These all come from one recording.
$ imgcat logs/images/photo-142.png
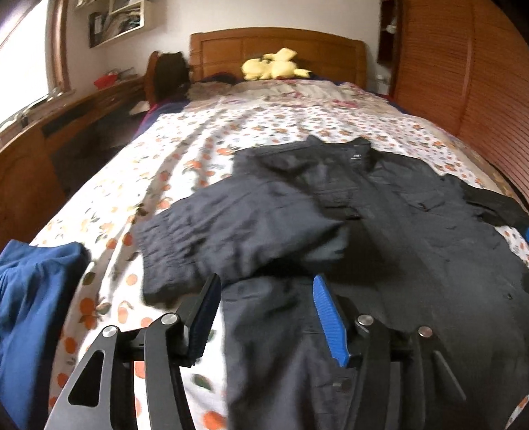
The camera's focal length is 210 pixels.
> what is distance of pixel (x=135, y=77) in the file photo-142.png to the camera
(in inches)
The camera is 54 inches from pixel (x=135, y=77) in the file photo-142.png.
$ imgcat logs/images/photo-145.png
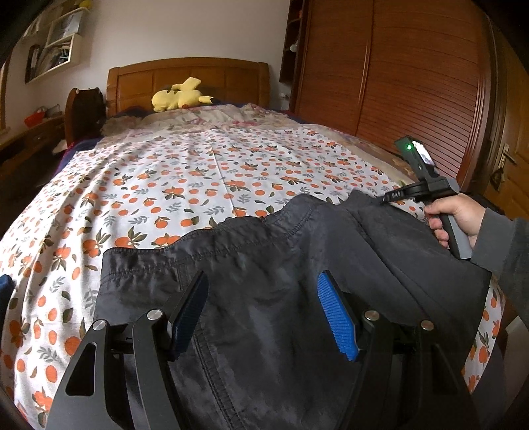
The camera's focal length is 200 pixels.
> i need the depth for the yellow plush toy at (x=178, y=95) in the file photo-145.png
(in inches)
48 inches.
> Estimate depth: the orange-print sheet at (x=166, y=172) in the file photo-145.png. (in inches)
Somewhere near 18 inches.
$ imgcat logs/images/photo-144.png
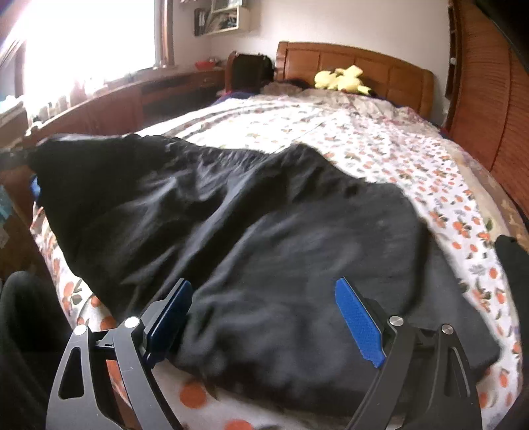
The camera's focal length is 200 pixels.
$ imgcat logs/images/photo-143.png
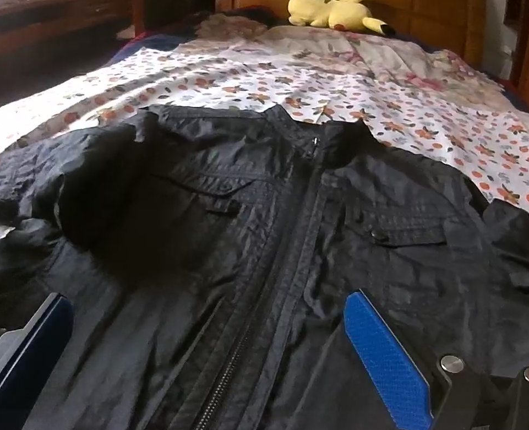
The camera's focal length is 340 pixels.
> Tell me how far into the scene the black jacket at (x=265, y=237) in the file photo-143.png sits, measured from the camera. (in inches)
Around 12 inches.
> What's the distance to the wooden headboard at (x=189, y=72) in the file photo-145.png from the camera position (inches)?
It's about 51 inches away.
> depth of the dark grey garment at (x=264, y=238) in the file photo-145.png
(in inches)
Estimated at 10 inches.
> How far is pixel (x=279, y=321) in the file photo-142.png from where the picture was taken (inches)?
It's about 7 inches away.
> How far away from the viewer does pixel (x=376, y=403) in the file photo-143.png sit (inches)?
Its depth is about 7 inches.
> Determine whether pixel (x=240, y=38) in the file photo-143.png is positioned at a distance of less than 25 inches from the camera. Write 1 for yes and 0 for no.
0
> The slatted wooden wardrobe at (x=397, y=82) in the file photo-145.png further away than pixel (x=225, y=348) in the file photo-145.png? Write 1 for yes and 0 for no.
1
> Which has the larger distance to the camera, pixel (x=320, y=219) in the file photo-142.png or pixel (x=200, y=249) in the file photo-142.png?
Pixel (x=200, y=249) in the file photo-142.png sits farther back.
